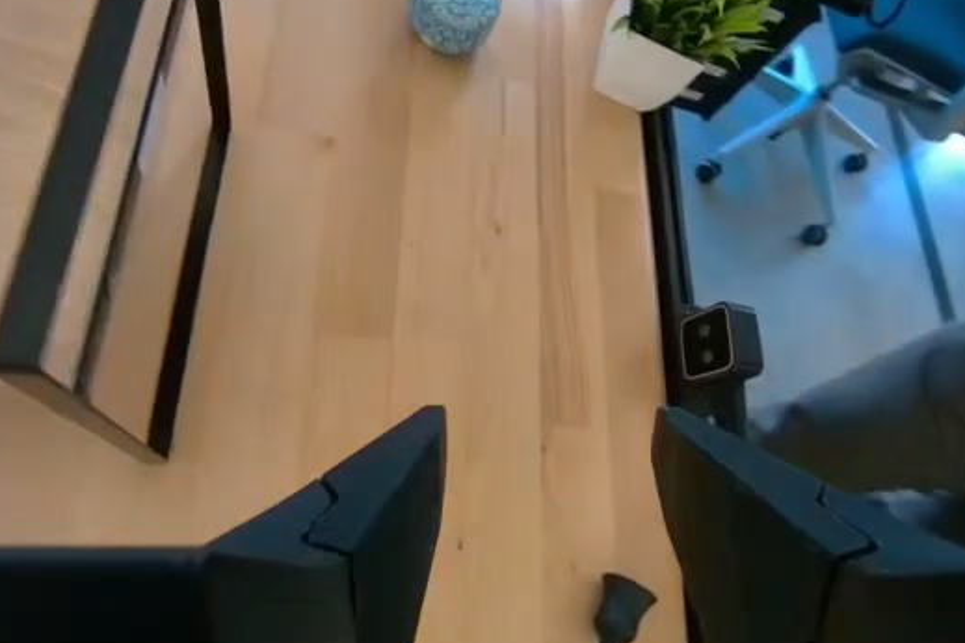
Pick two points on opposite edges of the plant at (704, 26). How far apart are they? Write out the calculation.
True span ≈ 9.8 cm
Edge pixels: (614, 26), (765, 26)
Apparent span = 765 - 614 = 151 px
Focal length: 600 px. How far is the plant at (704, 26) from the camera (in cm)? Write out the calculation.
Distance from the camera = focal length · true span / apparent span = 600 · 9.8 / 151 = 38.9 cm
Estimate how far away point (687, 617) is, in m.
0.36
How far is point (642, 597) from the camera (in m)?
0.33
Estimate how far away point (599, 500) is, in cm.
36.6
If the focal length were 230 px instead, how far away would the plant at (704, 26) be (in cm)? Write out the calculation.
Distance from the camera = focal length · true span / apparent span = 230 · 9.8 / 151 = 14.9 cm
